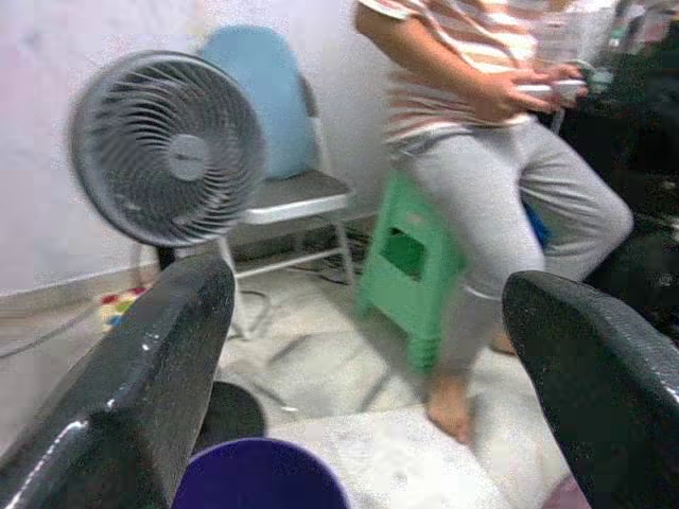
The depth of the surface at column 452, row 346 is 40.0 inches.
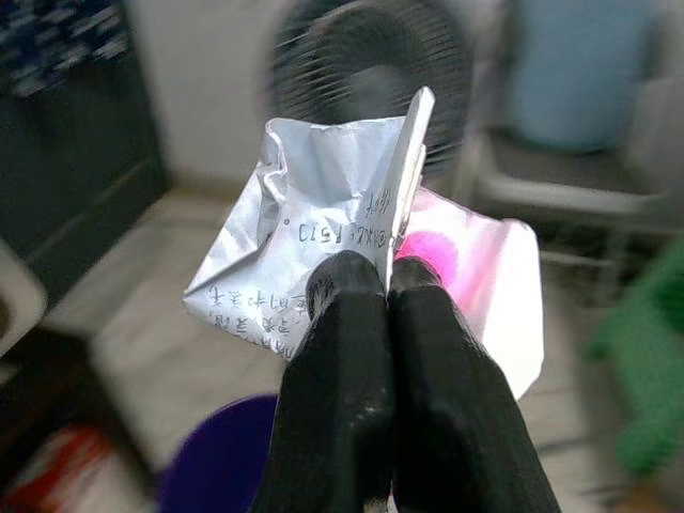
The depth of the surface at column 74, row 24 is 38.7 inches.
